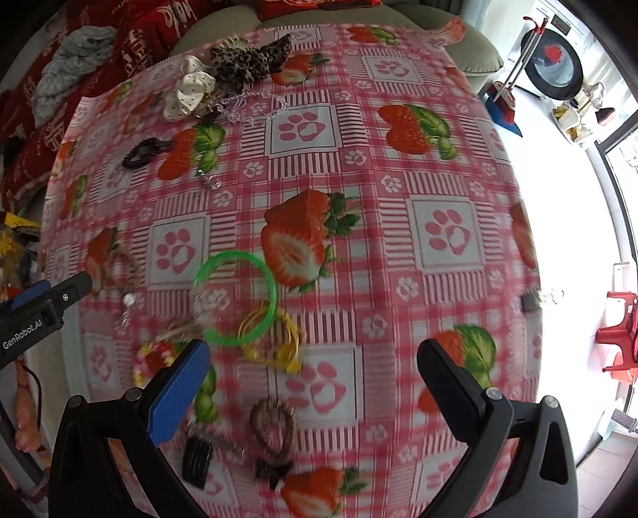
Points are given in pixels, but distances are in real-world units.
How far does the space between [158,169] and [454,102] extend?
1.241 feet

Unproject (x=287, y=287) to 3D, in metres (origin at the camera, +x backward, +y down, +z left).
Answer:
(-0.196, 0.013, 0.020)

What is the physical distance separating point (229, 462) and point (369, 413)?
142 mm

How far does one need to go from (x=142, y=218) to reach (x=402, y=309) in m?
0.28

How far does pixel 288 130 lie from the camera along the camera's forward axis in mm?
223

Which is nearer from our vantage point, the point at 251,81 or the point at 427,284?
the point at 427,284

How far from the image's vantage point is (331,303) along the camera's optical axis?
192mm

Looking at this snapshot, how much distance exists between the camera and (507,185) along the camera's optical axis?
0.20m

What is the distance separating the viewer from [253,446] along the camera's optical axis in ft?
0.57

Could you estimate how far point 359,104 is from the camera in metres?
0.22

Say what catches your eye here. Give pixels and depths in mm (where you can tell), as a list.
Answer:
- green bangle (239, 295)
- brown coil tie (273, 426)
- black clip (197, 458): 166 mm

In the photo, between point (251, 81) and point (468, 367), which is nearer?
point (468, 367)

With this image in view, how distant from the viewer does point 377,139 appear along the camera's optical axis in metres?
0.21

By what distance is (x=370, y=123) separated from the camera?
21.8cm

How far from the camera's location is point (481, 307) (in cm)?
18.2

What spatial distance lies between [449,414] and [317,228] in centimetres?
16.7

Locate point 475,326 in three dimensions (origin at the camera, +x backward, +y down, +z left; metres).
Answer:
(-0.180, 0.048, -0.144)

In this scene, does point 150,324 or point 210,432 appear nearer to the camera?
point 210,432
